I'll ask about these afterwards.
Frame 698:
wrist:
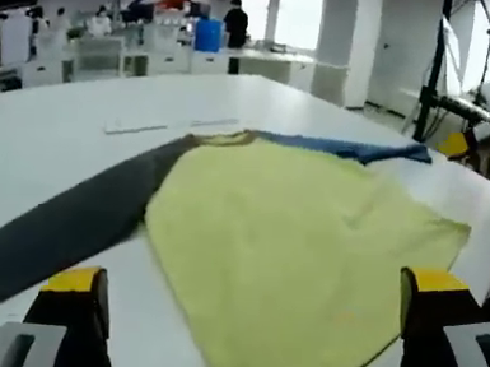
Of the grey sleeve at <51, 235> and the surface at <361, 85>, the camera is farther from the surface at <361, 85>.
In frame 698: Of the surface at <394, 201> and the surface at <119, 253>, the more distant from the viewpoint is the surface at <394, 201>.
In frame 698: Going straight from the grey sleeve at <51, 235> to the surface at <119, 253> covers 8.8 cm.
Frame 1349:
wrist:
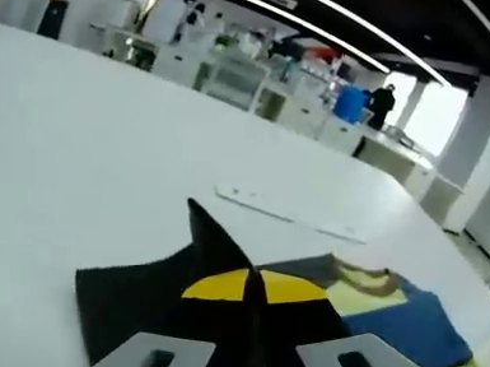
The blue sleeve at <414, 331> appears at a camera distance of 26.7 cm.
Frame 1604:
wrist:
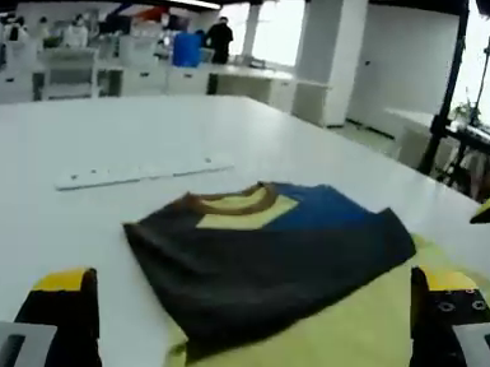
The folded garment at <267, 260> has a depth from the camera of 26.1 cm.
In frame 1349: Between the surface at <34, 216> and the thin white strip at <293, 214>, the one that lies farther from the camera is the thin white strip at <293, 214>.
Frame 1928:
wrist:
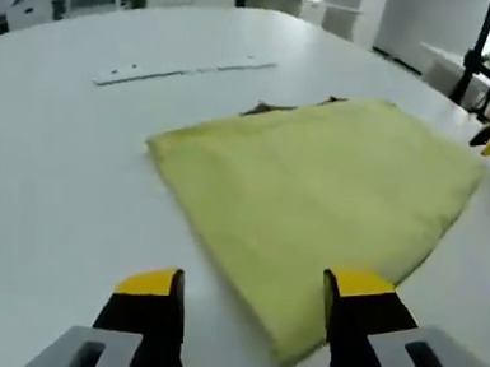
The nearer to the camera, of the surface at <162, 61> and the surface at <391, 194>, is the surface at <391, 194>.
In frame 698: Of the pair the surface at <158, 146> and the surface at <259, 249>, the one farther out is the surface at <158, 146>.
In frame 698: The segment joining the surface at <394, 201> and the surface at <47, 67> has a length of 250.4 cm.
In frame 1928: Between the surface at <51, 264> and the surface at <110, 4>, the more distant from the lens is the surface at <110, 4>.
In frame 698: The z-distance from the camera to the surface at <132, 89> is 76.4 cm.
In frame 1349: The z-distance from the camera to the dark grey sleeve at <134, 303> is 19.1 cm.
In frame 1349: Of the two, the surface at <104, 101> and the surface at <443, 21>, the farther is the surface at <443, 21>.
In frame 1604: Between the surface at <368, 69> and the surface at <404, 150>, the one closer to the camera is the surface at <404, 150>.
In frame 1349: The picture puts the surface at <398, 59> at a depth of 525.7 cm.
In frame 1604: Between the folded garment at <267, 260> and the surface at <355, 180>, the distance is 31.6 cm.
